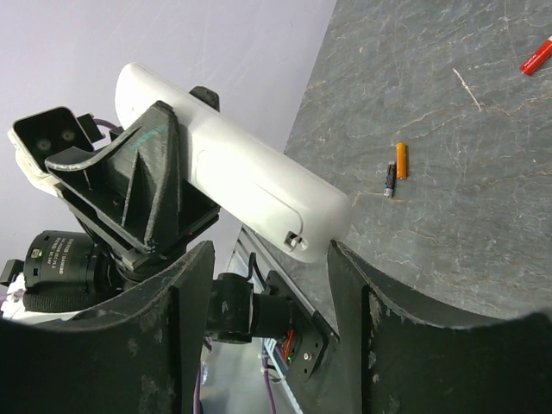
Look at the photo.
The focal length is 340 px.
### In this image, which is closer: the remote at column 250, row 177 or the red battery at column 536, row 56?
The remote.

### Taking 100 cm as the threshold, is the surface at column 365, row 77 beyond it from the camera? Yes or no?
No.

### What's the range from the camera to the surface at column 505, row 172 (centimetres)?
About 28.1 cm.

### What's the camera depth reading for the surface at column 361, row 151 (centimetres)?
About 46.0 cm.

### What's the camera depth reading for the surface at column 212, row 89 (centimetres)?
About 66.3 cm.

